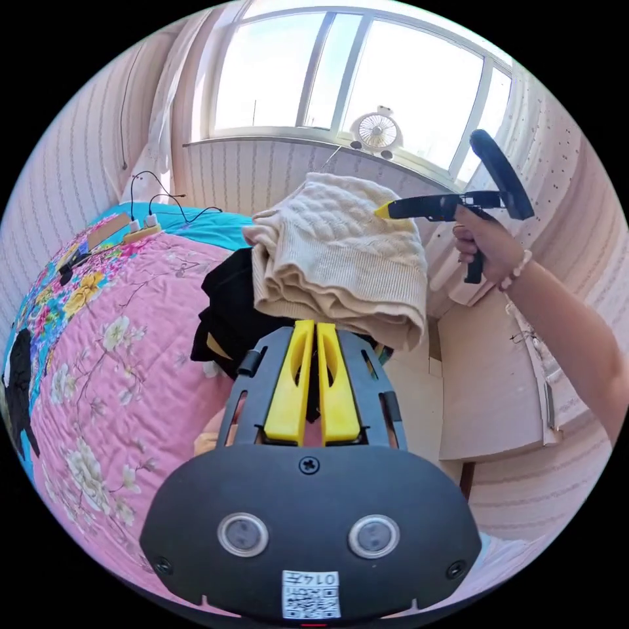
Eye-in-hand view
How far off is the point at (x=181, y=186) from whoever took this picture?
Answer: 108.6 cm
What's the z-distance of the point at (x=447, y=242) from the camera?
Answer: 83.9 cm
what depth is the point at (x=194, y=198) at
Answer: 120.1 cm
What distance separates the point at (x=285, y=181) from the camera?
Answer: 99.5 cm
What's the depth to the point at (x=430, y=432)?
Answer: 88.2 cm
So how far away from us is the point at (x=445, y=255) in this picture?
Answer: 89.9 cm
